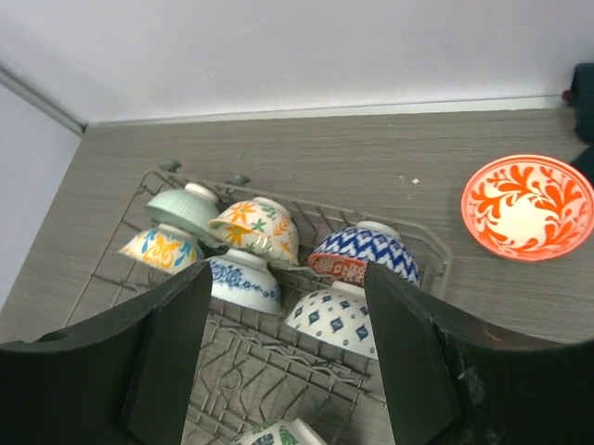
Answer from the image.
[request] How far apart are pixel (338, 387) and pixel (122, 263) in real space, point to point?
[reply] approximately 40.5 cm
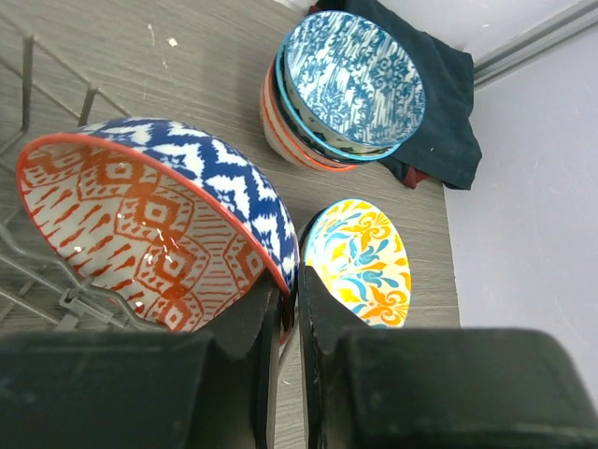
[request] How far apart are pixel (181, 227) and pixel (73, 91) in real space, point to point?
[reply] approximately 15.6 cm
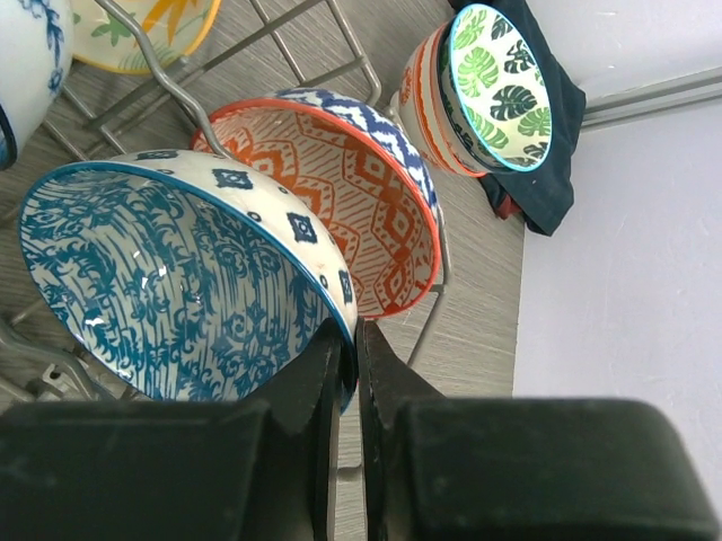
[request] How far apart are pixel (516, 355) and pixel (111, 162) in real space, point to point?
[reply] approximately 55.7 cm
